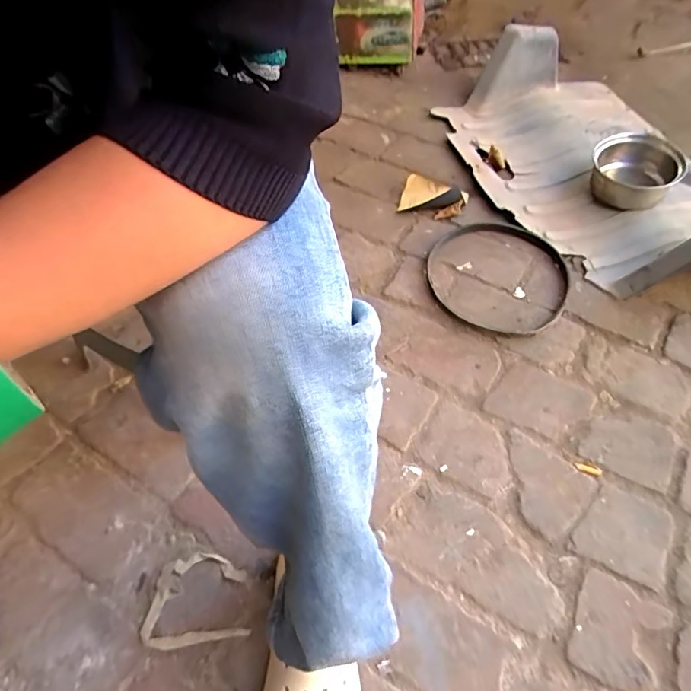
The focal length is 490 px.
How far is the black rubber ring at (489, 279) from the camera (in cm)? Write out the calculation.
Edges: (426, 279), (570, 279)
Physical span ≈ 26.6 cm
Span in pixels = 570 - 426 = 144 px
Depth = focal length * physical span / span in pixels = 490 * 26.6 / 144 = 90.5 cm
